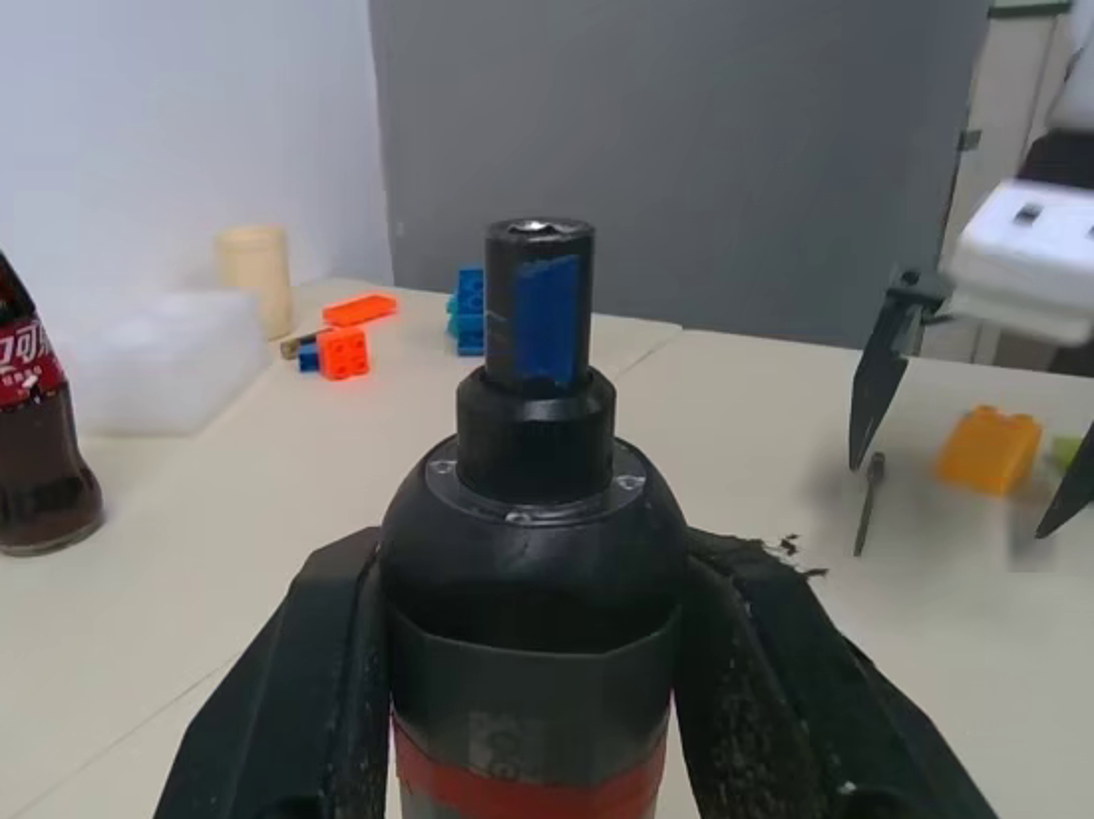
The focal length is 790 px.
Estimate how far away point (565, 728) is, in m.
0.08
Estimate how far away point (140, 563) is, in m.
0.38
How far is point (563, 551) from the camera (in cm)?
7.5
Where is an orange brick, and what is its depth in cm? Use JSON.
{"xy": [987, 458], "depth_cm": 37.5}
